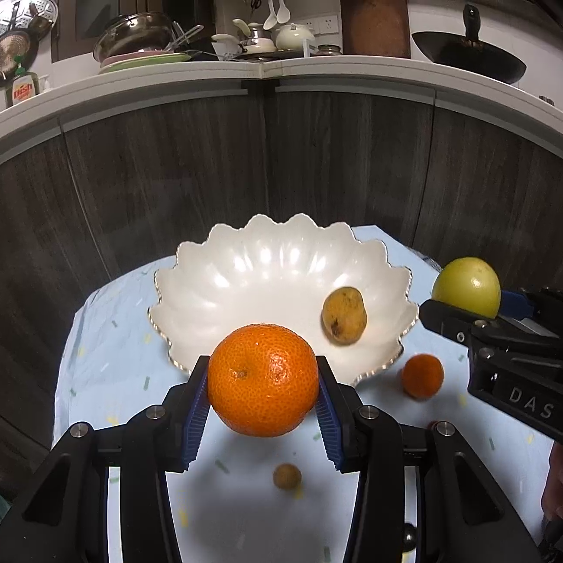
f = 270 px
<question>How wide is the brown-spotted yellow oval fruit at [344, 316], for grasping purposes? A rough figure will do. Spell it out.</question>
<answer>Five centimetres.</answer>
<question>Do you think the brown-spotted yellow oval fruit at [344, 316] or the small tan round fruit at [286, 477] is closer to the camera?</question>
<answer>The small tan round fruit.</answer>
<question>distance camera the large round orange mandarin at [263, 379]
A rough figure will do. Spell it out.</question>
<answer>Nine centimetres.</answer>
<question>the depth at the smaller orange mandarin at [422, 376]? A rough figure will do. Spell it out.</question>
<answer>Twenty centimetres.</answer>
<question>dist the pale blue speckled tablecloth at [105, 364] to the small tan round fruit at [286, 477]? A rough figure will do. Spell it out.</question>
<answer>Twenty-three centimetres.</answer>
